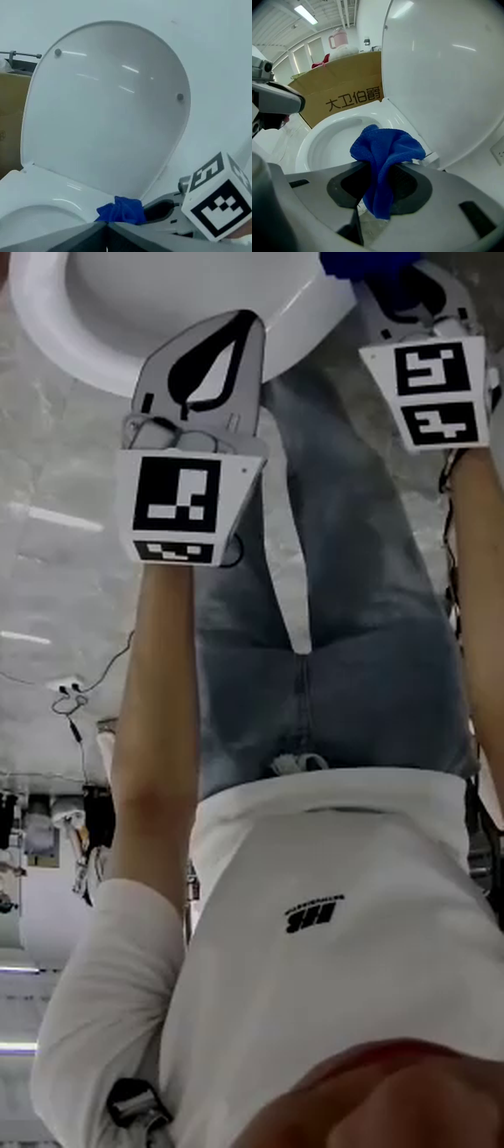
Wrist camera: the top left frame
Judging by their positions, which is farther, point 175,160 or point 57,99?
point 175,160

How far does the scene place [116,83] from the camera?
10.78 inches

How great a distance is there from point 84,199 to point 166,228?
20.8 centimetres

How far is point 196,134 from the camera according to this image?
0.57m

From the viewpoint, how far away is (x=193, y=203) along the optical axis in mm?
113

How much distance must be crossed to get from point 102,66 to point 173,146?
9.29 inches

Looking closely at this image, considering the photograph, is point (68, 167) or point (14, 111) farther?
point (14, 111)

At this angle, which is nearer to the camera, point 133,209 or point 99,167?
point 133,209

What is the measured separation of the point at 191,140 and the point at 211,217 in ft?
1.68

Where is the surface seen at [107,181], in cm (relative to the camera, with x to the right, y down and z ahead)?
(-4.5, 14.0, 29.8)

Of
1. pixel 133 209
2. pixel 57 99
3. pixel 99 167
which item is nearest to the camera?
pixel 133 209

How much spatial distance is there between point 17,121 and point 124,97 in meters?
0.37

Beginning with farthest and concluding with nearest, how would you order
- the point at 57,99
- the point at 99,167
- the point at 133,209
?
the point at 99,167
the point at 57,99
the point at 133,209

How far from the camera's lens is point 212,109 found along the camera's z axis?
55.1cm

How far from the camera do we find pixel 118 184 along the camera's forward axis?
0.30m

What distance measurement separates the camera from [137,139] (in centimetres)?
28.7

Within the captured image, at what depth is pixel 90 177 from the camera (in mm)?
295

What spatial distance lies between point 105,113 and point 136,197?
231 mm

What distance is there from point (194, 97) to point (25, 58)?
75.4cm

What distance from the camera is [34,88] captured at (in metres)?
0.25

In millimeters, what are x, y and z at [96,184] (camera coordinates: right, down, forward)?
(-74, 152, 298)

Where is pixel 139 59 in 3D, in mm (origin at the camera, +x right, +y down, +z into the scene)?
(31, -142, 272)

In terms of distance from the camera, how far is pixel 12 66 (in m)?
0.41
